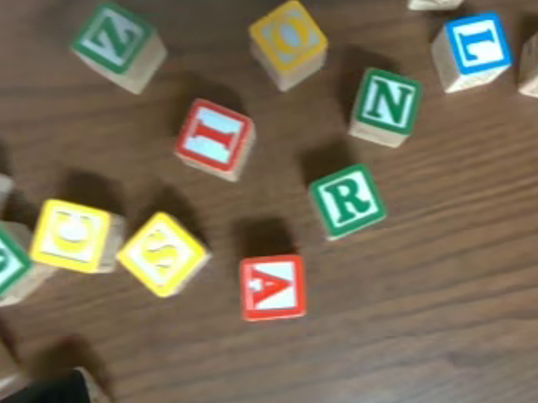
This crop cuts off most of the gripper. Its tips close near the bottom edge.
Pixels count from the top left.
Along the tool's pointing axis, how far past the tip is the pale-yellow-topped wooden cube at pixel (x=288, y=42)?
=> around 209 mm
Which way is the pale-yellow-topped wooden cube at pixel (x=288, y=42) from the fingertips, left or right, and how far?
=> left: 30 mm
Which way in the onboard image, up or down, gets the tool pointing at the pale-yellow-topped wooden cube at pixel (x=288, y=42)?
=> up
